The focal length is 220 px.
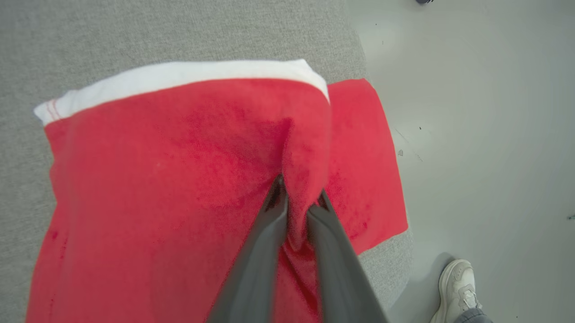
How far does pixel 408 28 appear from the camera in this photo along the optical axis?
59.8 centimetres

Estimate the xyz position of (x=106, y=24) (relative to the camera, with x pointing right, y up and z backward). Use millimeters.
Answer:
(-135, 103, -161)

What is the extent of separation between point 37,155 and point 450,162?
2.616ft

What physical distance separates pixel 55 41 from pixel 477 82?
2.912 ft

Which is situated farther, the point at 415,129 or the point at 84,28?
the point at 415,129

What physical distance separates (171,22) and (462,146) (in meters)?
0.74

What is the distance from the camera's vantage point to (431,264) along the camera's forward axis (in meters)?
0.66

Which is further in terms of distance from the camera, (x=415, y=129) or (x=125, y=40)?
(x=415, y=129)

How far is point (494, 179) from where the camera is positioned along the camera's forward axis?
0.67 m

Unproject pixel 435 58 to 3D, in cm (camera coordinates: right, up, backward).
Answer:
(42.2, 28.5, -61.1)

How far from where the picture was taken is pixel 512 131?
2.109 feet

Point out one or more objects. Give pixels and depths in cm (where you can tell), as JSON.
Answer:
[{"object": "folded red garment", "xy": [179, 157]}, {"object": "pale floor", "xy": [471, 112], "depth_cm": 62.1}, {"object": "grey cushion", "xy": [135, 31], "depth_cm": 16.6}]

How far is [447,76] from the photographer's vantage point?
2.018 ft

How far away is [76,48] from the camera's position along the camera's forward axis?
154mm

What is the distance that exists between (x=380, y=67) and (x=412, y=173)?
319mm

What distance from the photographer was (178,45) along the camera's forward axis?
0.17 metres

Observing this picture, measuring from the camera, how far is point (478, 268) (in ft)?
2.28
